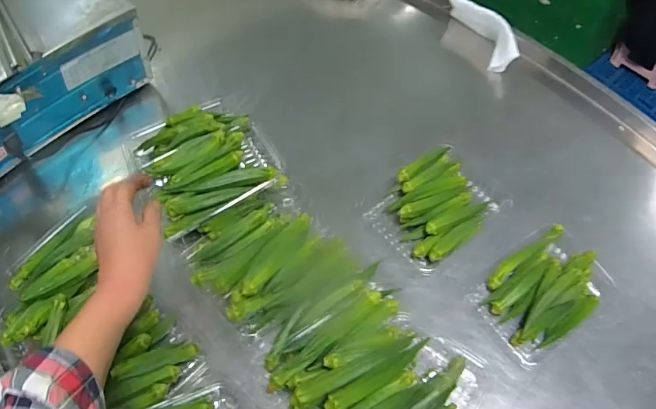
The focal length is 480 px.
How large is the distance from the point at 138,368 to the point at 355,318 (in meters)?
0.247

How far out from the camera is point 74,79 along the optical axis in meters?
0.675

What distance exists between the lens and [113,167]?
2.346 feet

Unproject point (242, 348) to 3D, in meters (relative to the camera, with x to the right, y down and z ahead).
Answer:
(-0.098, 0.162, 0.519)

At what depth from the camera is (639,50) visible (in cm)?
180.7

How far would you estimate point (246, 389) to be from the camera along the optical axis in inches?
19.33

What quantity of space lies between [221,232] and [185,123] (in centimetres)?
21.8

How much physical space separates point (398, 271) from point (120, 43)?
0.566 meters

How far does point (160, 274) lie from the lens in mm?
594

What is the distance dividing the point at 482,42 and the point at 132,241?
2.683ft

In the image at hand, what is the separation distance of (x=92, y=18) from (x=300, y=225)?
0.487 m

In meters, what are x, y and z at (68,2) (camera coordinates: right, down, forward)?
(-0.456, -0.352, 0.691)

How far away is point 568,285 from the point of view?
1.851ft

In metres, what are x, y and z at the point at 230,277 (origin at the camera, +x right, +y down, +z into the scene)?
(-0.109, 0.081, 0.523)

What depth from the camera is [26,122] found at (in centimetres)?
64.4

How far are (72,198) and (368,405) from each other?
553 millimetres

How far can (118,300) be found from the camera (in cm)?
36.9

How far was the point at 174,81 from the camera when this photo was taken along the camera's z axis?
857 mm
